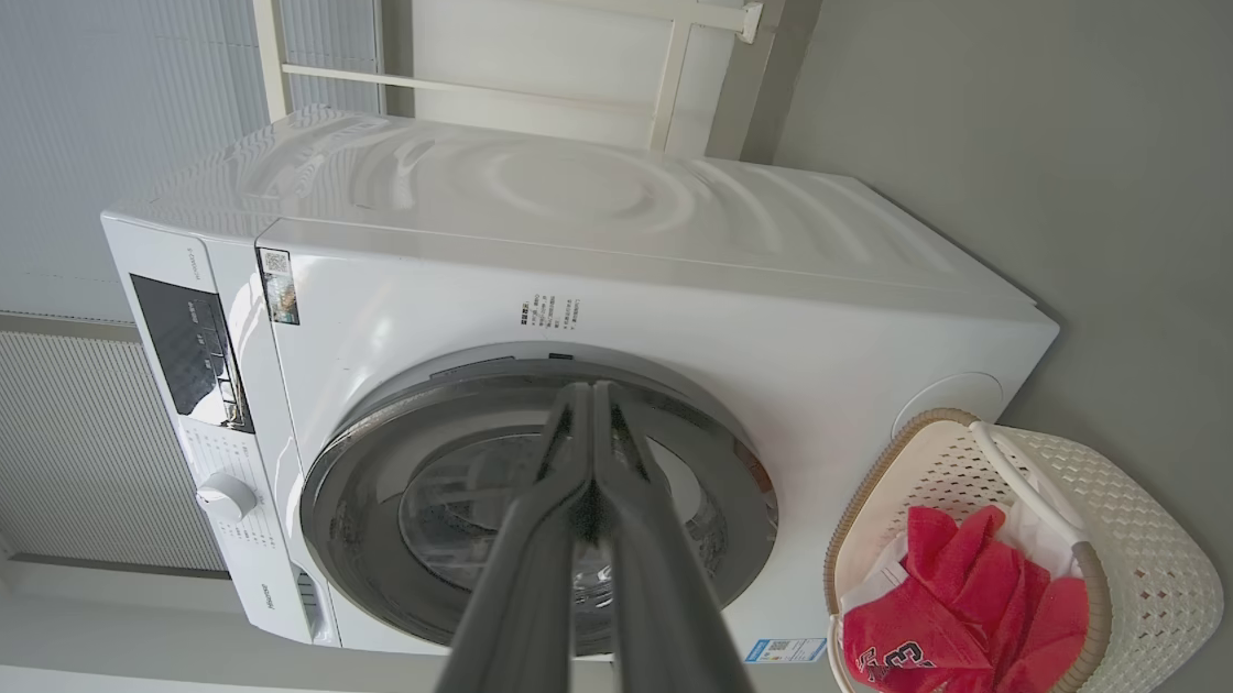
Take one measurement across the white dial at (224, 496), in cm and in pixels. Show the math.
Physical size ≈ 5.5 cm
Edge pixels: (207, 479), (244, 516)
Apparent size = √((244 − 207)² + (516 − 479)²) = 52 px
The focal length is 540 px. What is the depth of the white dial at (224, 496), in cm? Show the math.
Distance = focal length × physical size ÷ apparent size = 540 × 5.5 ÷ 52 = 57.1 cm
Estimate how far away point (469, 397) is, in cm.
42.5
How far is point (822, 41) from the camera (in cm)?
95.8
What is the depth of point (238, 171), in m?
0.52
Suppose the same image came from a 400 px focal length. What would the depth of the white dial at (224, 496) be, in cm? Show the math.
Distance = focal length × physical size ÷ apparent size = 400 × 5.5 ÷ 52 = 42.3 cm
